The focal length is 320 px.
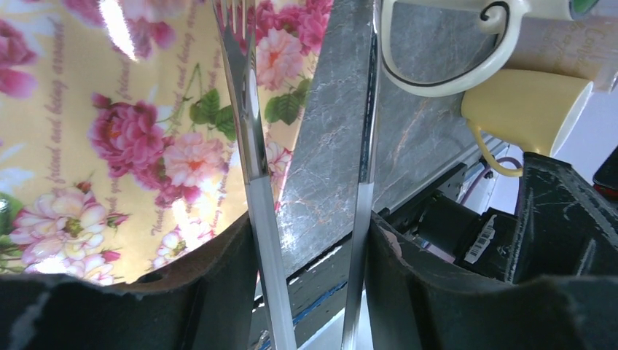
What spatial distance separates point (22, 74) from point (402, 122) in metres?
0.264

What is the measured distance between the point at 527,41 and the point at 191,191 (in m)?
0.367

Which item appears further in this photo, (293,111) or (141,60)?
(293,111)

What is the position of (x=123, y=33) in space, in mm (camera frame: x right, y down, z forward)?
(-72, -54, 119)

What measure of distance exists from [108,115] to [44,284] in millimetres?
114

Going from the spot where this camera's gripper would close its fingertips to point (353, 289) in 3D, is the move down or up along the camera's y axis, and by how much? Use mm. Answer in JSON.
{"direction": "down", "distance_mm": 24}

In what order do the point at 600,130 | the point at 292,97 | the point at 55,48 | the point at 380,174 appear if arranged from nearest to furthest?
the point at 55,48 → the point at 292,97 → the point at 380,174 → the point at 600,130

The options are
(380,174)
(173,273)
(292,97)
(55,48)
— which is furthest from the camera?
(380,174)

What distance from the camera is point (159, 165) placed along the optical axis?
5.96 inches

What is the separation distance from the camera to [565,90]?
298 mm

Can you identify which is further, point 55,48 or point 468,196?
point 468,196

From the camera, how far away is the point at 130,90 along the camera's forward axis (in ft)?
0.422

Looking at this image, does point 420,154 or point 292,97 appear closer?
point 292,97

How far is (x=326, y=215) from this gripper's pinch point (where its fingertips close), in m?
0.130

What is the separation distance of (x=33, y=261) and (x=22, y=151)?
51 millimetres

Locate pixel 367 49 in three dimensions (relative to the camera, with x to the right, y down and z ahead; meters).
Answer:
(0.038, -0.089, 0.222)

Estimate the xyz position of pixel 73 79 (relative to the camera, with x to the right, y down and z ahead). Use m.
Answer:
(-0.088, -0.036, 0.115)

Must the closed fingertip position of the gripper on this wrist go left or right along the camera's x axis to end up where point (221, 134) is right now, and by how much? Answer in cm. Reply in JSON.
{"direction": "left", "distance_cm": 4.7}

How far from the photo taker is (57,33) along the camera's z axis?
0.106m

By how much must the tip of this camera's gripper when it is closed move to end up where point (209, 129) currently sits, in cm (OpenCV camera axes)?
(-5.1, -4.2, 1.2)

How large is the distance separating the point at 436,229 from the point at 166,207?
0.321m

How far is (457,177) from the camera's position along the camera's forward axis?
44.8cm

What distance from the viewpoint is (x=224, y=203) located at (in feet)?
0.625

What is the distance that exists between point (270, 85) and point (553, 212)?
144 millimetres

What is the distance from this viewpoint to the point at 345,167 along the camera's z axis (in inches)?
10.44

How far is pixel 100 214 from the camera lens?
14.2 cm

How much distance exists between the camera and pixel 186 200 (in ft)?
0.558
